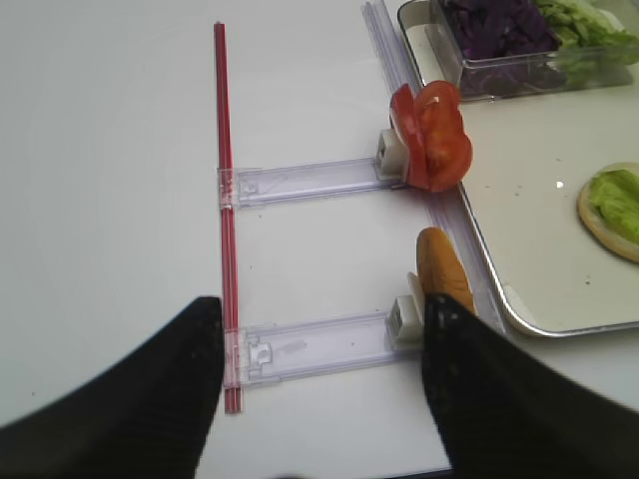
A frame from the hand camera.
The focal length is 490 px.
| sensor-to-spot at pixel 251,55 distance | 49.6 cm |
| lens-to-spot at pixel 194,21 distance | 52.5 cm |
| depth diff the spot at pixel 43,204 - the spot at pixel 125,387 | 32.1 cm |
| the spot at pixel 468,447 range from camera | 8.3 cm |
| lens-to-spot at pixel 329,370 distance | 32.4 cm |
